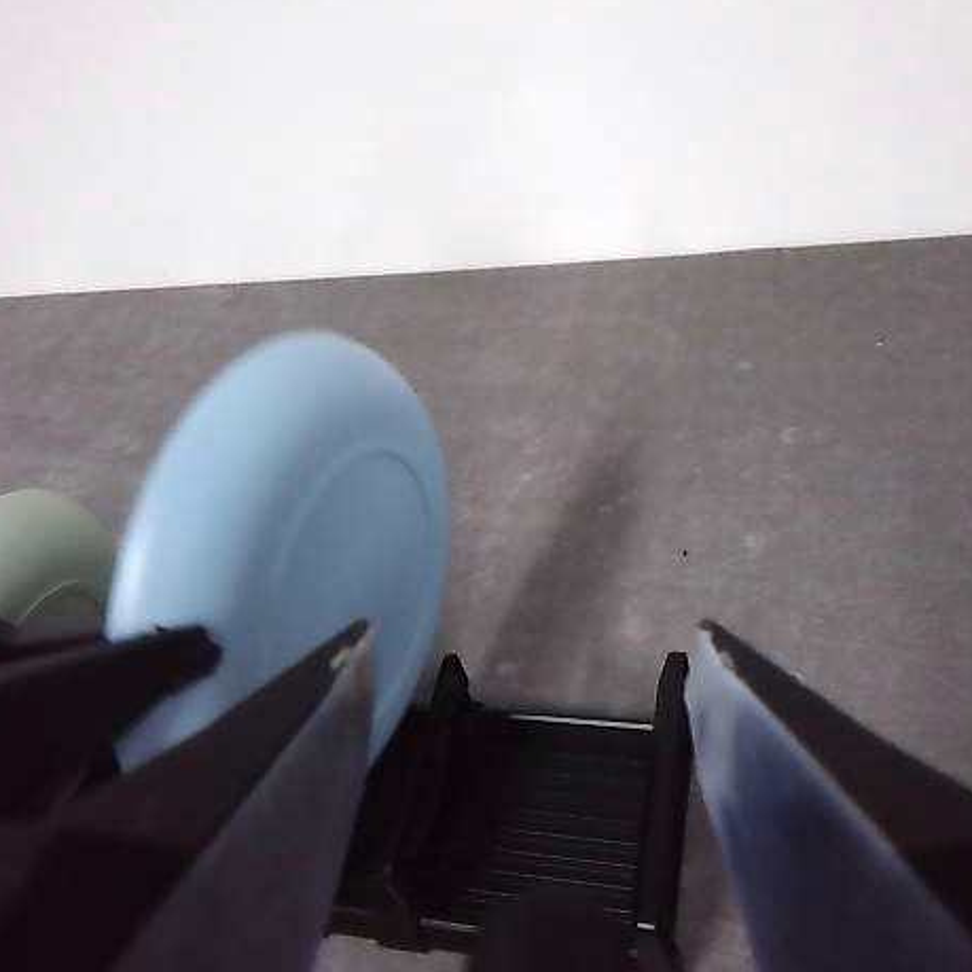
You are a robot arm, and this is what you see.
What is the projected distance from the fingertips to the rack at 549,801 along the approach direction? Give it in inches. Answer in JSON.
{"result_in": 10.3}
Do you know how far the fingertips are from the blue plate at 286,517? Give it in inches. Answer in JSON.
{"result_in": 8.1}
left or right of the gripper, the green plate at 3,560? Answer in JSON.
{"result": "left"}
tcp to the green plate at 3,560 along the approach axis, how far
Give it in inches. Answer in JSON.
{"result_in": 10.2}
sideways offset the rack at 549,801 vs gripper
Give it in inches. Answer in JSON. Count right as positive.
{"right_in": 0.3}
